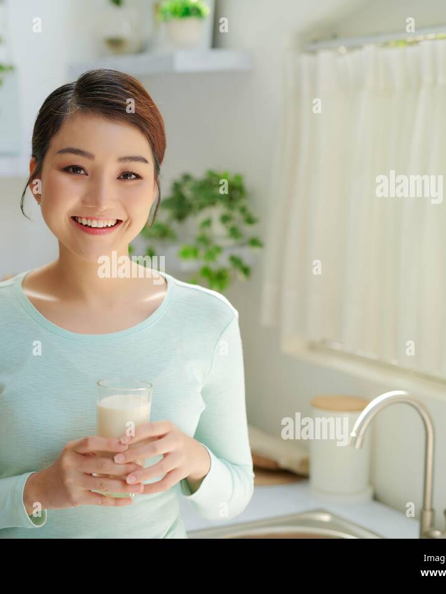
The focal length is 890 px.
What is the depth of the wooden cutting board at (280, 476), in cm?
213.3
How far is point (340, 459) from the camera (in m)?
1.99
